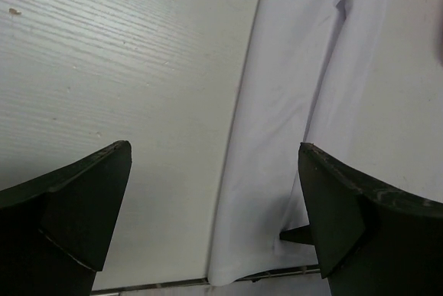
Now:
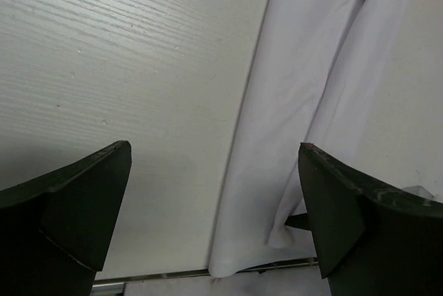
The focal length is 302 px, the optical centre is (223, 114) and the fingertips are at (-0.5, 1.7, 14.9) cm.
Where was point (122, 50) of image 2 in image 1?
[115, 65]
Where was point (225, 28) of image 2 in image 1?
[213, 44]
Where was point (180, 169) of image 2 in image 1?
[172, 181]
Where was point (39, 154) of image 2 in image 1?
[35, 166]
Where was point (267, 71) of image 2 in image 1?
[256, 83]
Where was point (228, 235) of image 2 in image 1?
[226, 244]
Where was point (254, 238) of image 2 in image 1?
[251, 247]
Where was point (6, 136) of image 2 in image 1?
[3, 148]
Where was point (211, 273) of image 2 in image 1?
[210, 282]
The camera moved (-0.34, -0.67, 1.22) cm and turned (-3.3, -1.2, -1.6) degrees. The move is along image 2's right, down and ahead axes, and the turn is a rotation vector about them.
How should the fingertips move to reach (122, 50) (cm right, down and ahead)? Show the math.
Match in image 1: (115, 65)
Lens distortion: small
With the camera's turn undone = (115, 65) rotated by (3.3, 1.2, 1.6) degrees = (123, 44)
Parallax in y = 44 - 50 = -6 px, too small to triangulate
Estimated depth: about 23.3 cm
Right of the camera = (x - centre x) * depth / focal length = (122 - 223) * 23.3 / 302 = -7.8 cm
Down from the camera = (y - centre y) * depth / focal length = (50 - 114) * 23.3 / 302 = -4.9 cm
Offset = (right, down, depth) - fingertips = (-7.8, -4.9, 23.3) - (-0.5, 1.7, 14.9) = (-7.3, -6.6, 8.4) cm
Between the fingers? no
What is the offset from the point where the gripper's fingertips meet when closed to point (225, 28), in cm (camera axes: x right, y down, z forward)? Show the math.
Match in image 1: (213, 44)
Lens distortion: small
With the camera's turn undone = (213, 44) rotated by (3.3, 1.2, 1.6) degrees = (221, 25)
Parallax in x = 221 - 225 = -4 px, too small to triangulate
Estimated depth: about 27.9 cm
Right of the camera = (x - centre x) * depth / focal length = (225 - 223) * 27.9 / 302 = 0.2 cm
Down from the camera = (y - centre y) * depth / focal length = (28 - 114) * 27.9 / 302 = -7.9 cm
Offset = (right, down, depth) - fingertips = (0.2, -7.9, 27.9) - (-0.5, 1.7, 14.9) = (0.7, -9.6, 13.0) cm
Between the fingers? no
